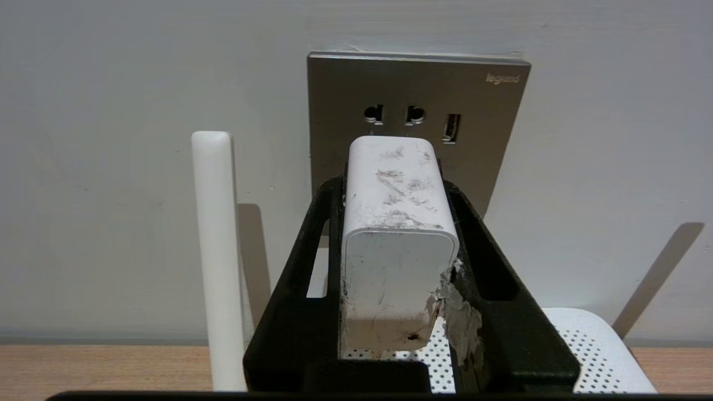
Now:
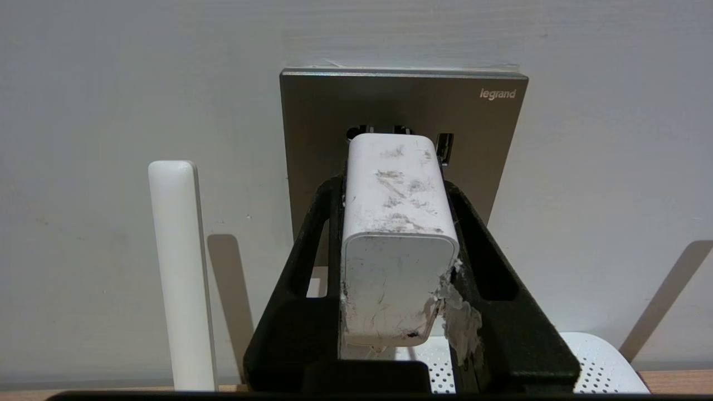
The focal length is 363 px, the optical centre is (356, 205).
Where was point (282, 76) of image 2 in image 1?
[309, 58]
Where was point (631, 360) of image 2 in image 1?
[624, 336]
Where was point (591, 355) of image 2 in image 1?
[585, 330]
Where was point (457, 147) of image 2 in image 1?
[464, 126]
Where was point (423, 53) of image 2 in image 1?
[435, 41]
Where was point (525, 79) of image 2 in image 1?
[527, 65]
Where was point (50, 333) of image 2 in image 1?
[89, 292]
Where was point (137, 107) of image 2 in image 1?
[177, 85]
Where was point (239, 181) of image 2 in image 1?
[265, 155]
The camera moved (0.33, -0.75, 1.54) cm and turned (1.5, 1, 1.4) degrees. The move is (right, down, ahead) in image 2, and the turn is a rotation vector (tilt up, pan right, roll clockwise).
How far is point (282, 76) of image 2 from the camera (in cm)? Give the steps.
Match in image 1: (309, 58)
Lens distortion: small
Corrected for the turn = (309, 58) rotated by (-1.5, -1, -1.4) degrees = (300, 70)
Disparity in x = 300 - 282 = 18 px
Pixels from centre = 300 - 356 = -56 px
Depth = (focal length * move right - pixels from centre * move ahead) / disparity = (363 * 0.33 - (-56) * 1.54) / 18 = (119.79 - (-86.24)) / 18 = 206.03 / 18 = 11.4 cm
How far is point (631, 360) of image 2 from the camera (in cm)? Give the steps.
Match in image 1: (624, 336)
Lens distortion: small
Corrected for the turn = (624, 336) rotated by (-1.5, -1, -1.4) degrees = (620, 339)
Disparity in y = 339 - 360 = -21 px
Pixels from centre = 339 - 205 = 134 px
Depth = (focal length * move down - pixels from centre * move ahead) / disparity = (363 * (-0.75) - 134 * 1.54) / (-21) = (-272.25 - 206.36) / (-21) = -478.61 / (-21) = 22.8 cm
